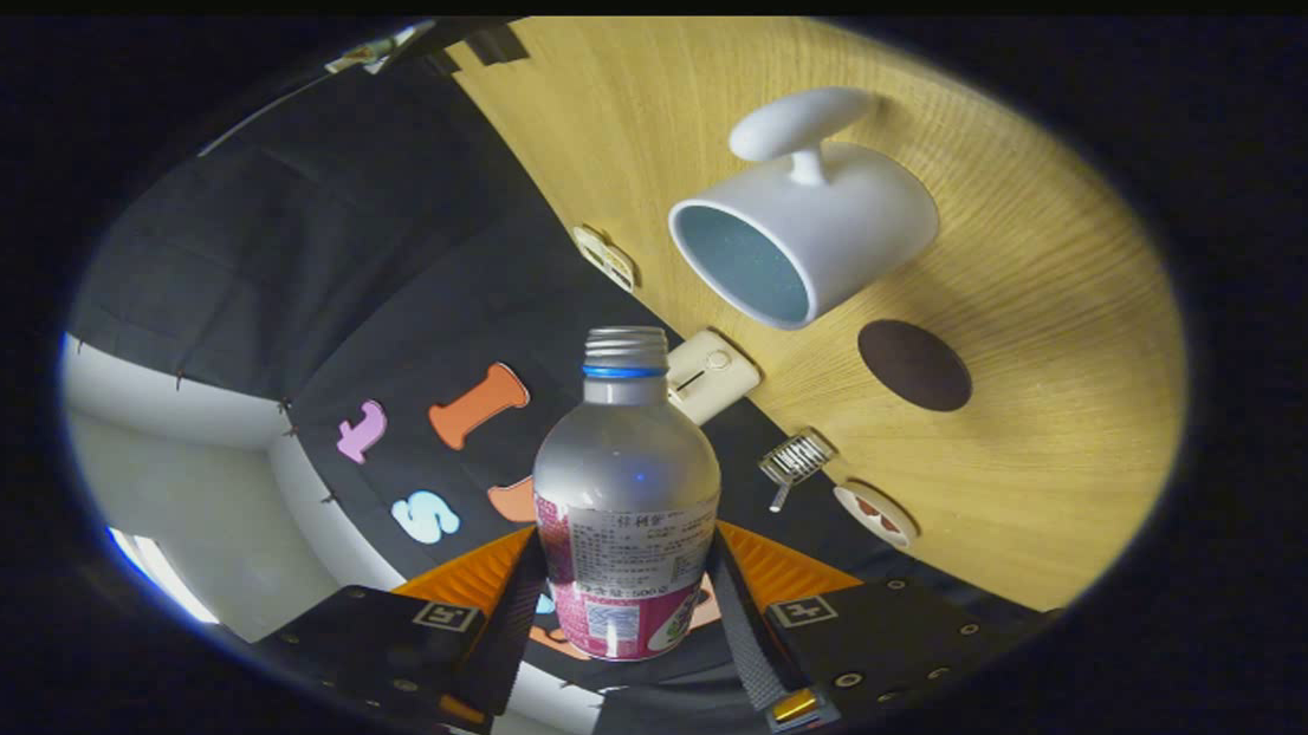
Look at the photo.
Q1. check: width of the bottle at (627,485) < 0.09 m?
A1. Yes.

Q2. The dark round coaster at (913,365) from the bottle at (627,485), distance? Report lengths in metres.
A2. 0.214 m.

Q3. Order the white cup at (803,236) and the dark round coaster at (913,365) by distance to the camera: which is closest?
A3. The white cup.

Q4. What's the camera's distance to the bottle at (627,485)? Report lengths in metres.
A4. 0.103 m.

